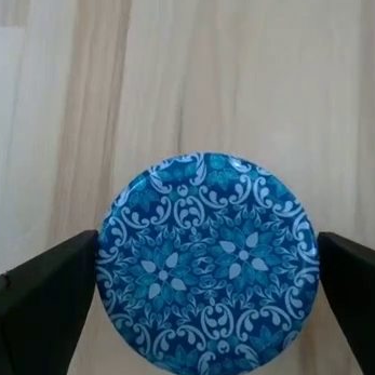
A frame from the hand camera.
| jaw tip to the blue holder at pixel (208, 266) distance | 20 mm |
